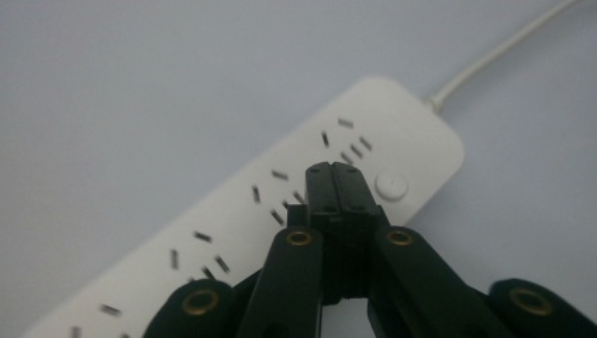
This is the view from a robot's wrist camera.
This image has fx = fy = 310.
What's the length of the vector from the round button located at column 390, row 182 to the power strip located at column 376, row 131? Use centimetres. No need to be exact.

approx. 3 cm

